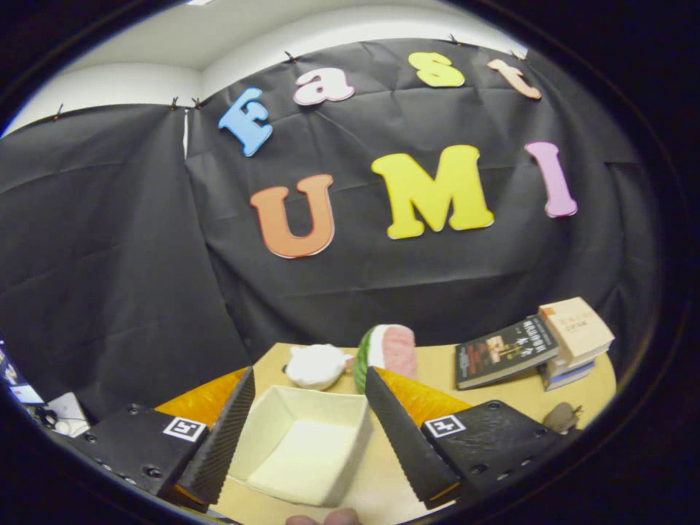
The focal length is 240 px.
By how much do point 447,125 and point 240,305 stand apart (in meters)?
1.16

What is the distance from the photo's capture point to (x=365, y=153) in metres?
0.70

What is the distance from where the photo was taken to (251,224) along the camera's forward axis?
2.851ft

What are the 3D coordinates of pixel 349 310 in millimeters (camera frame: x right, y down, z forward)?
(1, 201, 838)

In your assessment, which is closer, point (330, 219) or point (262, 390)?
point (262, 390)

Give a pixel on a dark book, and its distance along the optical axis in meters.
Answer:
[502,351], 0.447 meters

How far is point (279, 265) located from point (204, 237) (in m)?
0.38

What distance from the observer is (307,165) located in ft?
2.52

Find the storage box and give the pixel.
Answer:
(309,445)

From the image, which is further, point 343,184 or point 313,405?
point 343,184

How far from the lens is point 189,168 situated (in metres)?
0.82

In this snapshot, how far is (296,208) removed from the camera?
807 millimetres

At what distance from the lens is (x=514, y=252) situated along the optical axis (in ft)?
2.14

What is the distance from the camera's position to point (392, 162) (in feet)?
2.27

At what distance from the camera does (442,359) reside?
1.946ft

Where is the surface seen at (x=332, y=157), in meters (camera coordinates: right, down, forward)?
(-0.047, -0.419, 0.738)

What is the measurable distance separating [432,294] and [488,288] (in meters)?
0.21

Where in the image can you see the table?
[501, 393]

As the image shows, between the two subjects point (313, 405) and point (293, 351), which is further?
point (293, 351)

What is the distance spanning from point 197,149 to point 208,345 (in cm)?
103.9

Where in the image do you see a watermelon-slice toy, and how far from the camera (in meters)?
(389,350), 0.493 meters
